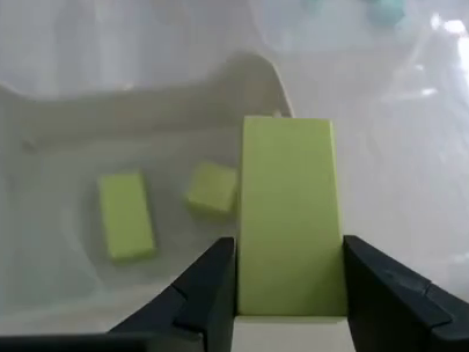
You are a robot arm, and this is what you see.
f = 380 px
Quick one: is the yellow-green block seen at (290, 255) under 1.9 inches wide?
yep
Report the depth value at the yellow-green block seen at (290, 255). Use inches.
3.9 inches
